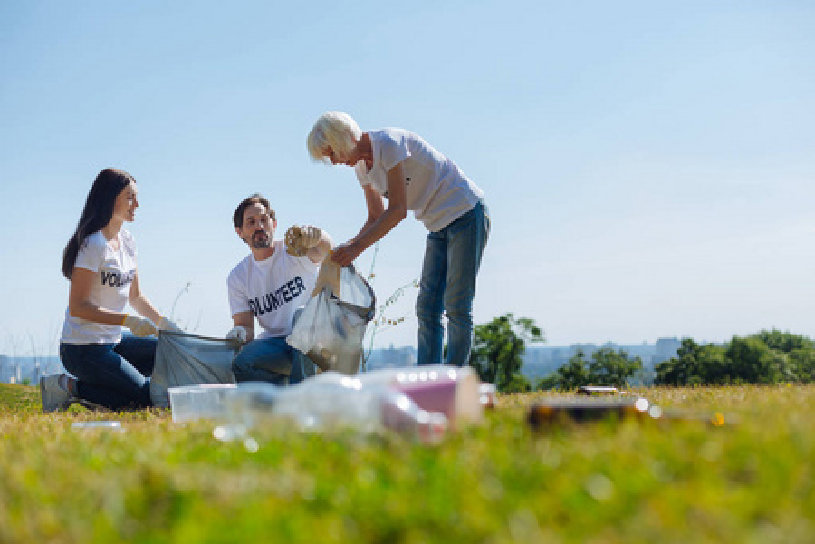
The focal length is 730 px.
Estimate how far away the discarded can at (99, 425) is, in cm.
365.8
